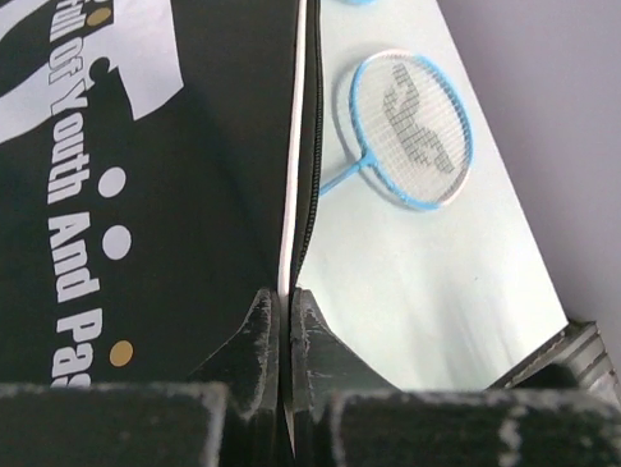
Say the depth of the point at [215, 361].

92 millimeters

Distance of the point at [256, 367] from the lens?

89 millimeters

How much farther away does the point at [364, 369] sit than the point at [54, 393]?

56 millimeters

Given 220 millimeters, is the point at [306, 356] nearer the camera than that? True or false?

true

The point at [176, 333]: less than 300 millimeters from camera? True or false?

true

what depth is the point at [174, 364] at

156 millimeters

